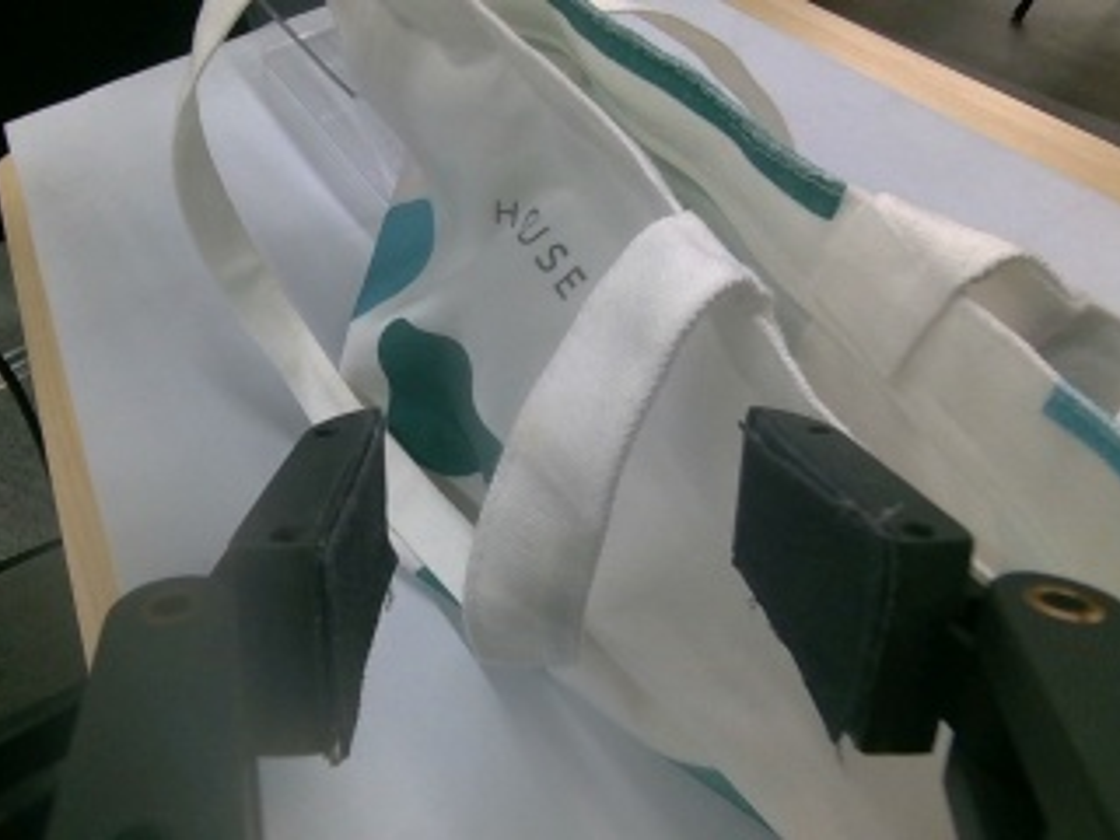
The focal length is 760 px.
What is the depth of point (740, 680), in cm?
19.9
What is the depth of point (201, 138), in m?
0.275
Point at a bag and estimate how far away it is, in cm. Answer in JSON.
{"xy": [638, 278], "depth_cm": 11.9}
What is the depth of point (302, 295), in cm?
41.4
